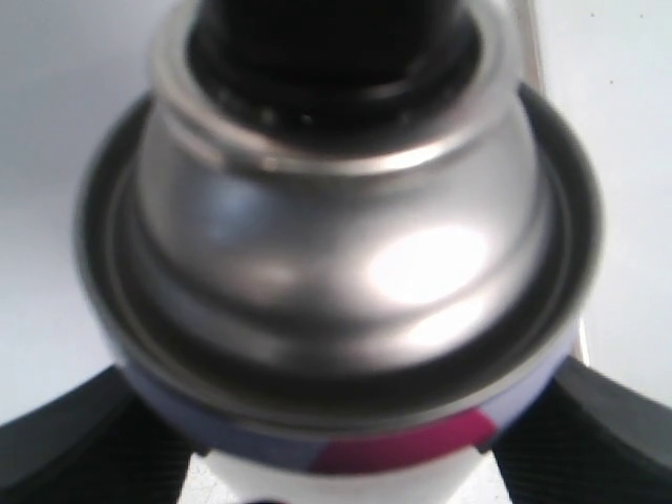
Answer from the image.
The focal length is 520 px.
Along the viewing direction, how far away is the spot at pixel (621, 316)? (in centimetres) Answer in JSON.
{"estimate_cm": 24.4}
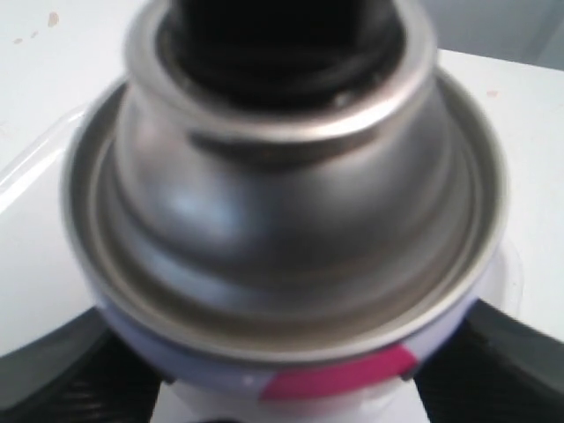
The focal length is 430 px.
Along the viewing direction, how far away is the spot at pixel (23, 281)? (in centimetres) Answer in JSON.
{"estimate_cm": 20.4}
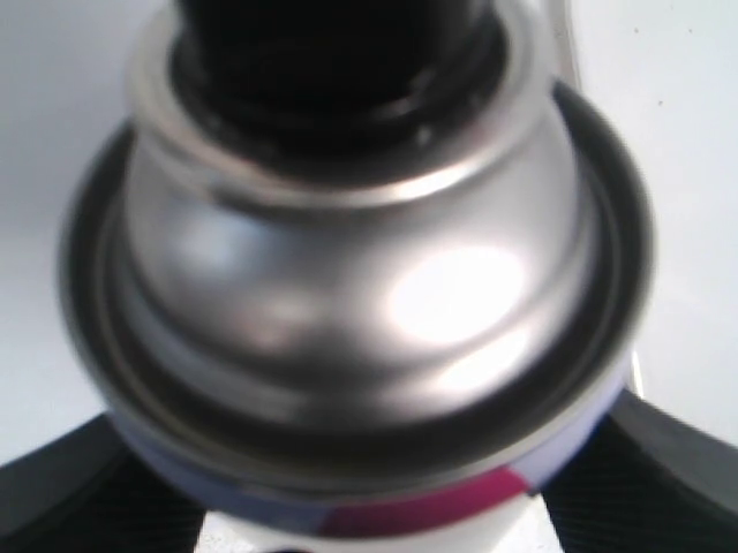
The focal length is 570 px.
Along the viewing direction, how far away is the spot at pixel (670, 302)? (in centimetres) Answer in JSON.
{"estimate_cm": 23.6}
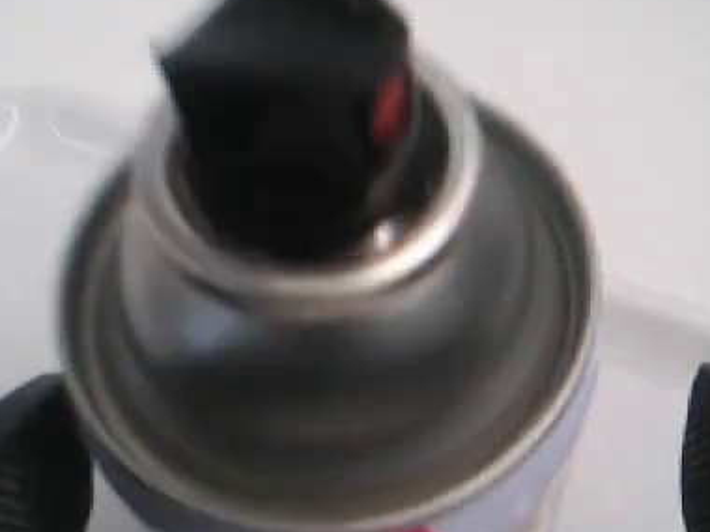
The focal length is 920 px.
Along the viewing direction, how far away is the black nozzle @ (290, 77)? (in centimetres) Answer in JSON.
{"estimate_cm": 7.3}
